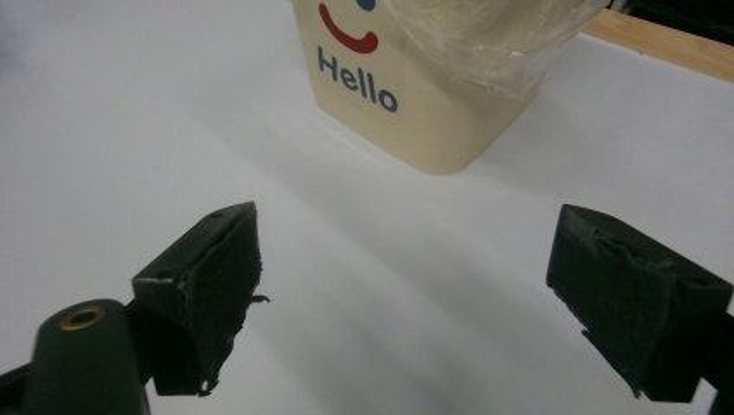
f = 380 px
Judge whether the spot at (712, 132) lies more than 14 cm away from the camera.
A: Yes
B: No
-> A
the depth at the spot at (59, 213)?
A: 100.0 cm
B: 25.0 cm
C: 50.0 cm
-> B
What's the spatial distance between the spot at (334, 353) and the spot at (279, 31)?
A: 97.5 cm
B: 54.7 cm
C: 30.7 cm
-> C
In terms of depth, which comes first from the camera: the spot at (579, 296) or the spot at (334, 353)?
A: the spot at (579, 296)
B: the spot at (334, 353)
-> A
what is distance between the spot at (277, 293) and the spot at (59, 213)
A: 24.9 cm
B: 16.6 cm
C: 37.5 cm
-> B
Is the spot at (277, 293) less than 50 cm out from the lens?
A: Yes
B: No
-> A
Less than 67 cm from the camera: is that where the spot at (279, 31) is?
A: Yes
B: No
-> A
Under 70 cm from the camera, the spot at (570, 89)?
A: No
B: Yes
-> B
